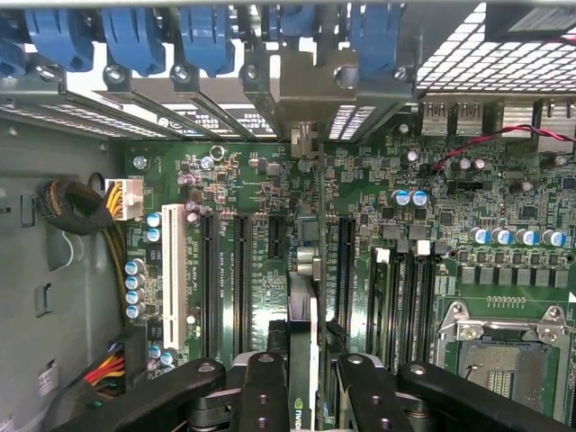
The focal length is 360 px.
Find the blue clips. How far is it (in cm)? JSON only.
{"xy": [206, 35], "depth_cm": 8.5}
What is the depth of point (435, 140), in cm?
20.0
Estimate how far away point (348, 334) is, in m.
0.213
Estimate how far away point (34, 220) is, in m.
0.157
